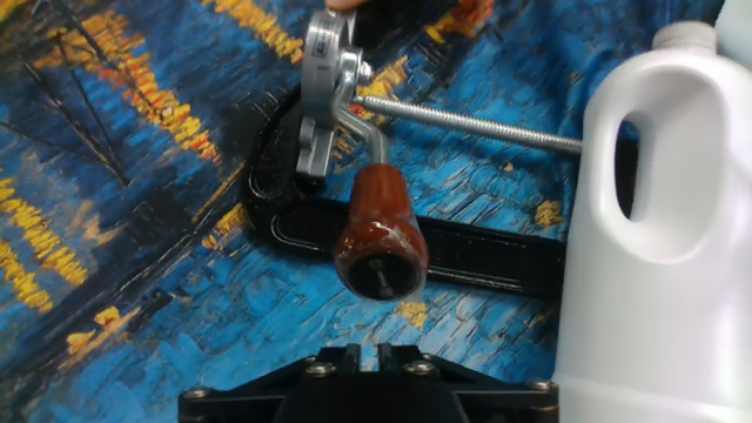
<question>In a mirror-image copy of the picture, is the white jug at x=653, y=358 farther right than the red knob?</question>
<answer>No</answer>
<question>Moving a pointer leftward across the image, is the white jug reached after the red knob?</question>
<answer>No</answer>
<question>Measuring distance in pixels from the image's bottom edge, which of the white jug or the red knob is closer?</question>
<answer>The white jug</answer>
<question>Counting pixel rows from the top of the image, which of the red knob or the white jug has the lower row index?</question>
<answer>The red knob</answer>
